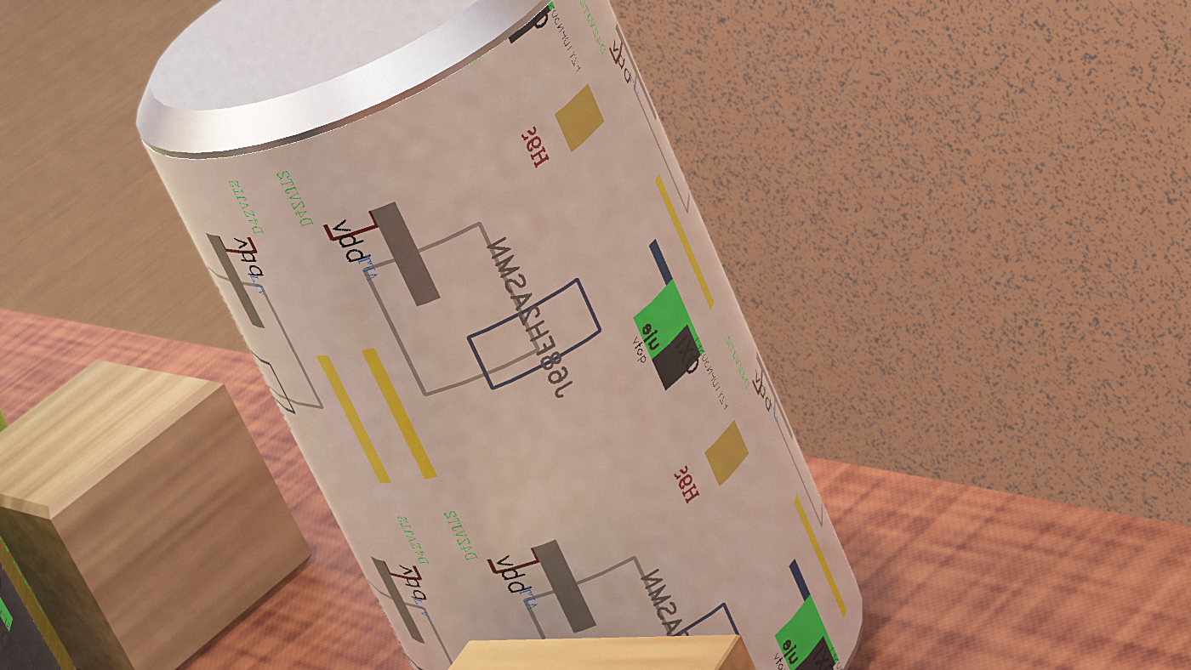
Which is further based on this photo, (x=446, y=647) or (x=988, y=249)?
(x=988, y=249)

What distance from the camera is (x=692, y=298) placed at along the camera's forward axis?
41.9 centimetres

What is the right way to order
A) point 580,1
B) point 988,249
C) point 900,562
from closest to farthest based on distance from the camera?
point 580,1
point 900,562
point 988,249

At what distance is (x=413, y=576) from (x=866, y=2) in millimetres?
531

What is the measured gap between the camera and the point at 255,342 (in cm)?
41.7

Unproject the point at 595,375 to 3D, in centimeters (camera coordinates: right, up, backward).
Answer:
(0.0, -0.5, -40.7)

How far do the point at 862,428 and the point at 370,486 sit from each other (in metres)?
0.657

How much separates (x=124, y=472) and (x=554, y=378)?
138mm

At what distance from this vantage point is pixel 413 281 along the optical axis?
39.6 centimetres

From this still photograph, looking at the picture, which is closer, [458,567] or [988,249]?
[458,567]

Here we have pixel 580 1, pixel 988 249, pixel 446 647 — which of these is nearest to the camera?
pixel 580 1

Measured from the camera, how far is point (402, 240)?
1.292 ft

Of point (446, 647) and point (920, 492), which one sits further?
point (920, 492)

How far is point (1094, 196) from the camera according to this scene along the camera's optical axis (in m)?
0.906

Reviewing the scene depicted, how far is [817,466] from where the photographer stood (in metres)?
0.507

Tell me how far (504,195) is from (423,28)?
0.024 m

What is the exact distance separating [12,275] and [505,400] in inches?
103.37

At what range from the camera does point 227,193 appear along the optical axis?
1.304ft

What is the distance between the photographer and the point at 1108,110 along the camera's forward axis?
88.0 centimetres

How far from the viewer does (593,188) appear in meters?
0.403

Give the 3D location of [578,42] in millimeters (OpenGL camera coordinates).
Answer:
(-2, 39, -401)

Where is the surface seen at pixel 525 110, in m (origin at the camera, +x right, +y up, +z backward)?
(-0.009, 0.029, -0.394)
